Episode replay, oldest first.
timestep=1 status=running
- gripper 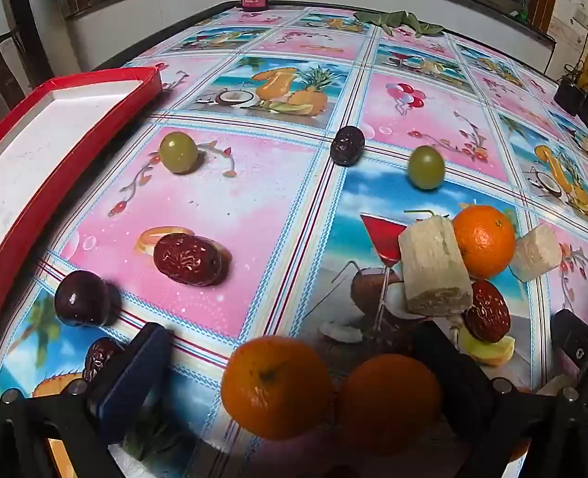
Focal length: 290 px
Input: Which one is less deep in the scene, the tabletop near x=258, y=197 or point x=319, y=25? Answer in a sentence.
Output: Pretty sure it's the tabletop near x=258, y=197.
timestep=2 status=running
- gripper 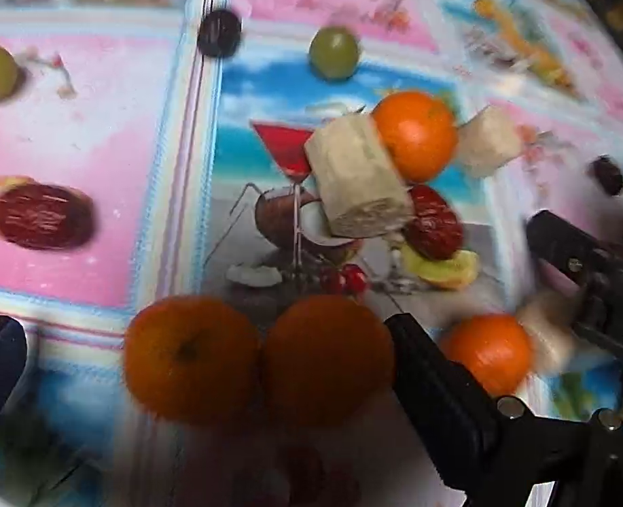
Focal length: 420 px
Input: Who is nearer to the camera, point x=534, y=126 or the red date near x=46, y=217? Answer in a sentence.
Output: The nearer one is the red date near x=46, y=217.
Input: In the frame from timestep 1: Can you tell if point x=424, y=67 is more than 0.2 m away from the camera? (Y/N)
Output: Y
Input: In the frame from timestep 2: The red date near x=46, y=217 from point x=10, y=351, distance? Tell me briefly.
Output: Around 0.043 m, point to point.
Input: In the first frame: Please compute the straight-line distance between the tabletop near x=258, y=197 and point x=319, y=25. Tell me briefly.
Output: Roughly 0.400 m in a straight line.
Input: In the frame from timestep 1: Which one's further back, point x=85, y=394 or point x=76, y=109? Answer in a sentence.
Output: The farther one is point x=76, y=109.
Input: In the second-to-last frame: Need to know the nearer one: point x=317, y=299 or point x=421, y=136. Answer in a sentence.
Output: That's point x=317, y=299.
